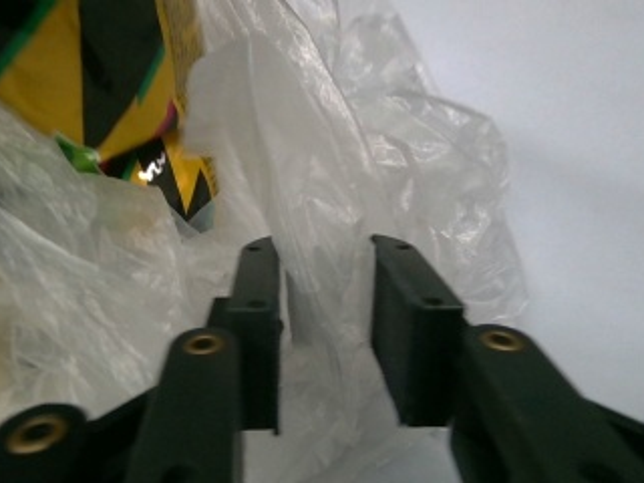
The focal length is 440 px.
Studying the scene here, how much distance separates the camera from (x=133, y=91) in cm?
10.6

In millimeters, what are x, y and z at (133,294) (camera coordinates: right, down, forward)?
(-49, 14, 110)

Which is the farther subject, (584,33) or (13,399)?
(584,33)

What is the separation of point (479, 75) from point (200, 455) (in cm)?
19.9

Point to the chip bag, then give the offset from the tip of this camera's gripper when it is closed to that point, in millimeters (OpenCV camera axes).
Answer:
(111, 81), offset (-50, -45, -12)

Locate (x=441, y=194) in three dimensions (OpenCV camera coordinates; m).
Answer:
(0.043, -0.017, 0.161)

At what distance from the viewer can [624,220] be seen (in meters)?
0.157

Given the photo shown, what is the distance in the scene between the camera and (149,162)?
0.123 metres

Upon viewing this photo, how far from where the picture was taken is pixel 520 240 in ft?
0.499

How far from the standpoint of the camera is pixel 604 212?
0.159 metres

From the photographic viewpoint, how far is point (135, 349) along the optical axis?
107 mm

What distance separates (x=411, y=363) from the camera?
7.3cm

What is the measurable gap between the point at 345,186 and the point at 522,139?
102mm

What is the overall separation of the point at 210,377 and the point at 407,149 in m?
0.132

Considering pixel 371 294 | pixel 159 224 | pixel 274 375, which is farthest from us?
pixel 159 224

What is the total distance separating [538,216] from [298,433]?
11.5 cm

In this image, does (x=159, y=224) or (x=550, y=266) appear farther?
(x=550, y=266)

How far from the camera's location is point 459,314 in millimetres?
71
